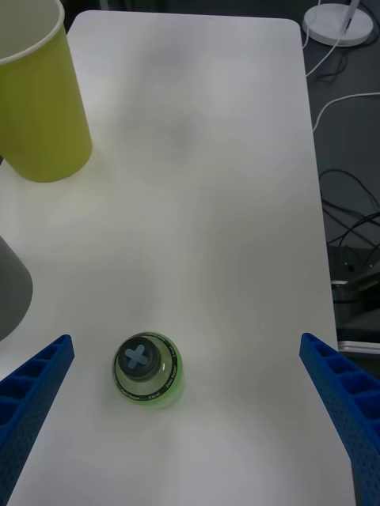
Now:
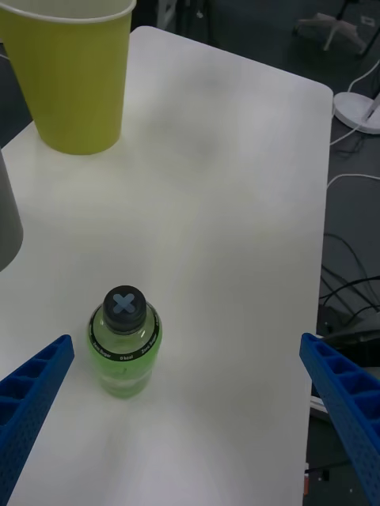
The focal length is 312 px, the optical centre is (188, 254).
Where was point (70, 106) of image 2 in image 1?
[34, 138]
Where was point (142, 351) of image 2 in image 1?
[166, 386]
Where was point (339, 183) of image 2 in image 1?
[328, 112]
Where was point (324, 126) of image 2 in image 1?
[298, 70]
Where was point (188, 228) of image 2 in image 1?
[183, 225]
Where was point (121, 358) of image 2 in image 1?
[149, 397]
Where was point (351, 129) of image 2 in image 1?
[331, 47]
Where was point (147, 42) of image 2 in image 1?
[91, 30]
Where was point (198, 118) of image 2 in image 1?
[165, 102]
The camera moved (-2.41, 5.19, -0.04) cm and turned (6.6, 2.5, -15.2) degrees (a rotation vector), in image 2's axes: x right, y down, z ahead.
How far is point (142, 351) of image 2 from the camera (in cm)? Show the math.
In image 1: (166, 386)
Lens distortion: small
With the camera's turn undone = (166, 386) rotated by (-6.6, -2.5, 15.2) degrees = (110, 418)
Shift in y = 418 - 351 = 67 px
Pixels from centre = 418 - 254 = 164 px
Depth = (focal length × move down - pixels from centre × move ahead) / shift = (312 × 5.19 - 164 × (-0.04)) / 67 = (1619.28 - (-6.56)) / 67 = 1625.84 / 67 = 24.3 cm
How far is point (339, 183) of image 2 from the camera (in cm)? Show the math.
In image 1: (328, 112)
Lens distortion: small
With the camera's turn undone = (328, 112) rotated by (-6.6, -2.5, 15.2) degrees = (333, 192)
Shift in y = 192 - 183 = 9 px, too small to triangulate
Depth ≈ 188.2 cm
